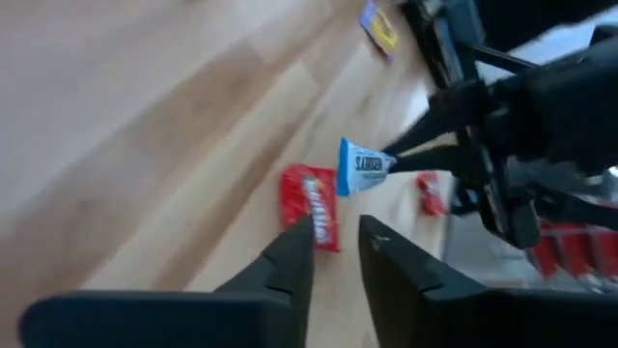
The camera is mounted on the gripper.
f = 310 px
I'm wondering how far the spot at [51, 68] is from the spot at [332, 32].
A: 27.7 cm
B: 47.4 cm
A

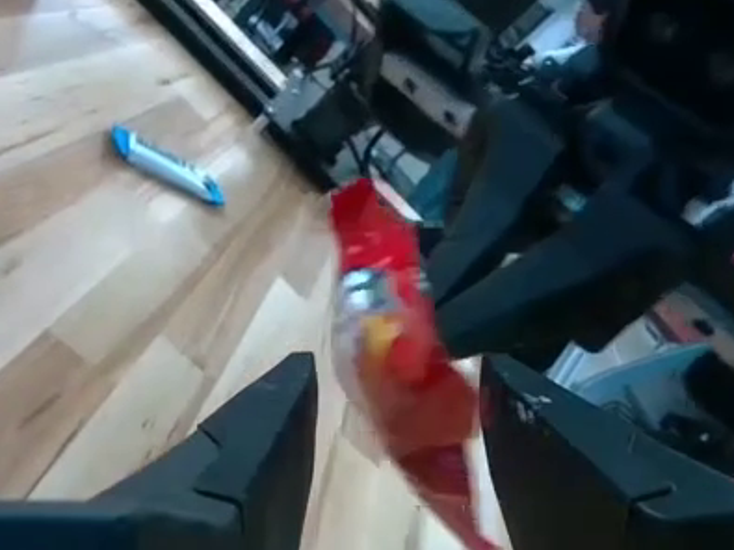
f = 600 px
I'm wondering how far the spot at [305, 270] is from the spot at [95, 71].
A: 22.7 cm
B: 41.2 cm
C: 74.7 cm
D: 135.4 cm
A

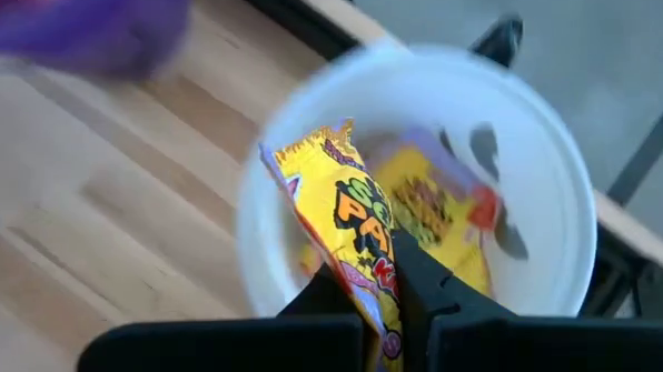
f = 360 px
I'm wondering how far the spot at [80, 245] is from the spot at [635, 254].
A: 25.5 cm
B: 39.2 cm
B

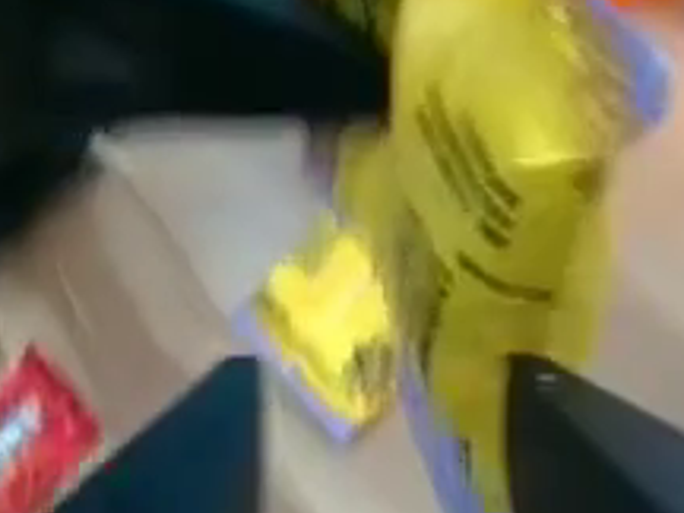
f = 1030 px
I'm wondering how far the spot at [394, 169] is from the spot at [153, 245].
A: 70.9 cm
B: 19.2 cm
C: 36.9 cm
D: 10.0 cm
C

